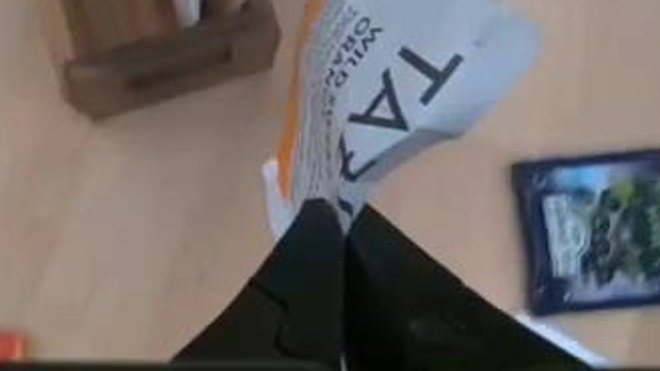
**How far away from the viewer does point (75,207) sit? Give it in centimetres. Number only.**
25.7

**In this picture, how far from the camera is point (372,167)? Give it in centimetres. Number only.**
9.9

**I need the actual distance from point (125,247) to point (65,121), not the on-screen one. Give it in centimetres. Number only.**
5.8

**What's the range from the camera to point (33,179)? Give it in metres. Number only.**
0.255

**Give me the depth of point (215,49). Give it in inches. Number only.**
8.5

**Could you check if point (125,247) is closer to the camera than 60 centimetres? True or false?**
True

